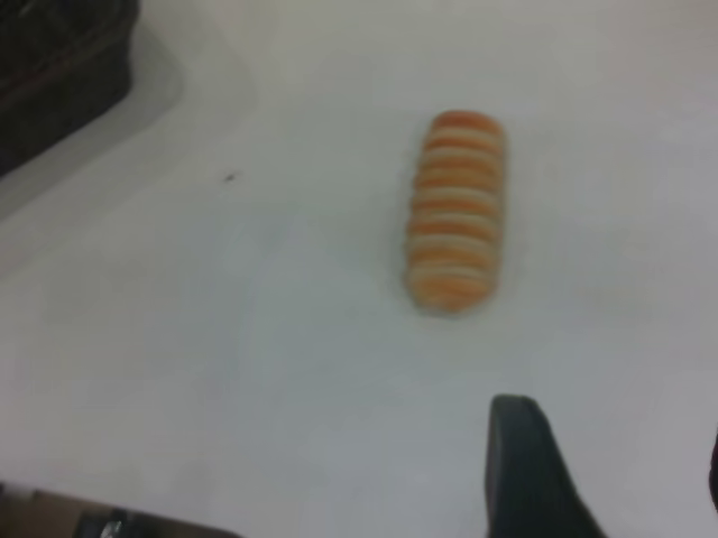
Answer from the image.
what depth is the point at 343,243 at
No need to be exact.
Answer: Approximately 0.49 m.
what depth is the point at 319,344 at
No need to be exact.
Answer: Approximately 0.47 m.
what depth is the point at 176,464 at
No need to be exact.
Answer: Approximately 0.44 m.
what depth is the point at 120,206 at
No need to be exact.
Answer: Approximately 0.53 m.
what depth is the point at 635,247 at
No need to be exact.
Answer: Approximately 0.47 m.
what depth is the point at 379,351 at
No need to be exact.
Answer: Approximately 0.46 m.
